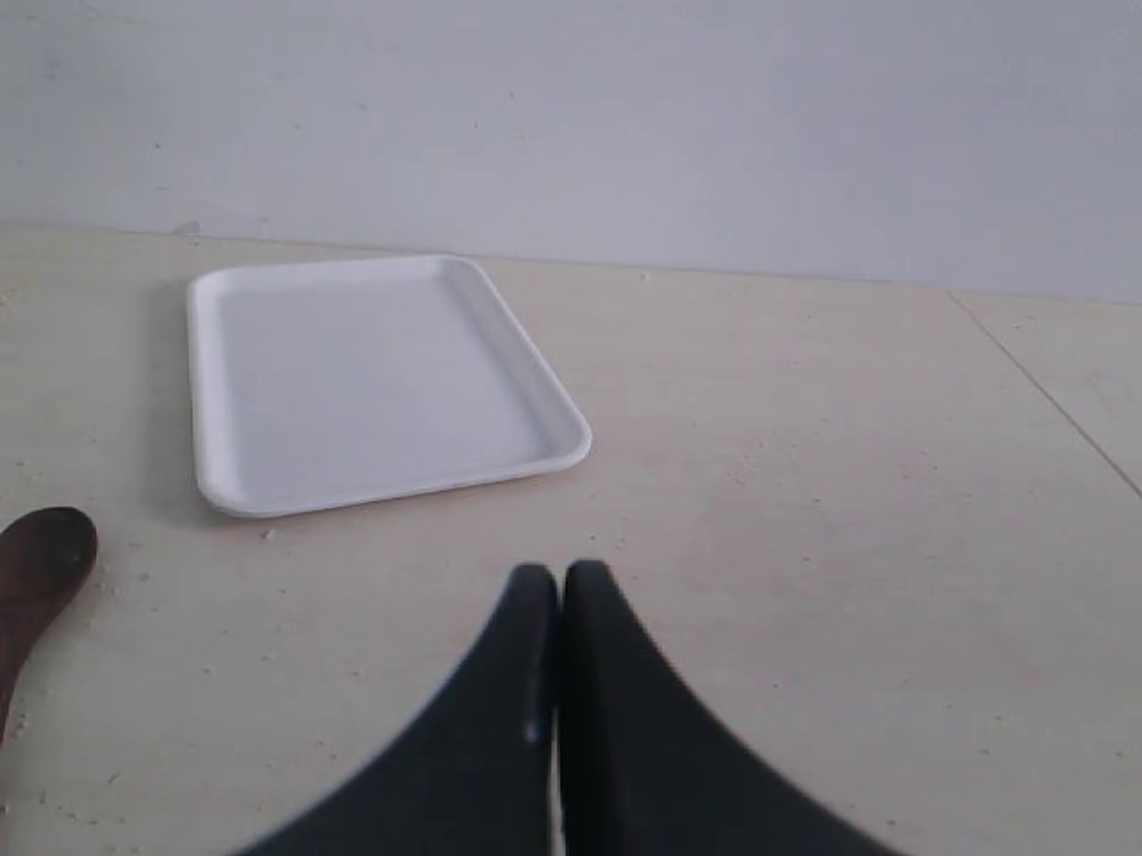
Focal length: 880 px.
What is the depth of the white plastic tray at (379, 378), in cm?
48.5
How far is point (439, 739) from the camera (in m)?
0.075
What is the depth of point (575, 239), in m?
0.675
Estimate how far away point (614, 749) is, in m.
0.074
